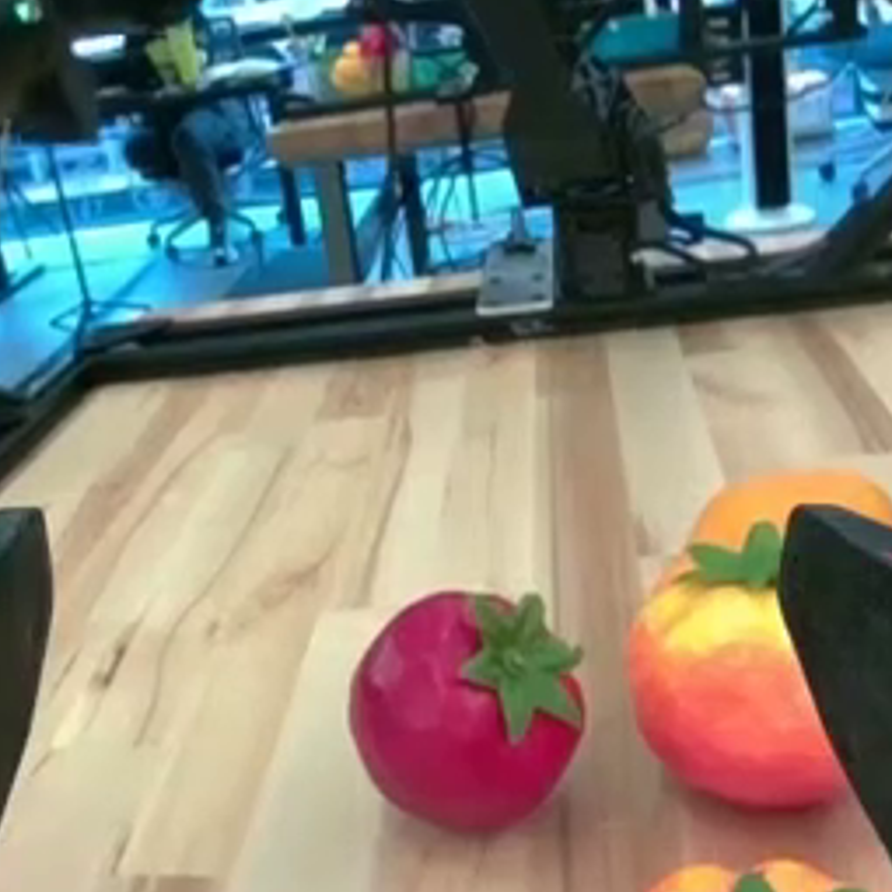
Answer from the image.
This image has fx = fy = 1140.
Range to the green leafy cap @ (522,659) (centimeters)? roughly 32.3 centimeters
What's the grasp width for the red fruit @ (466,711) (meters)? roughly 0.066 meters
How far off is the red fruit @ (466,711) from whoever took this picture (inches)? roughly 12.3 inches
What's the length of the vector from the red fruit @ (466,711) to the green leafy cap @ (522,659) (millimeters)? roughly 24 millimeters
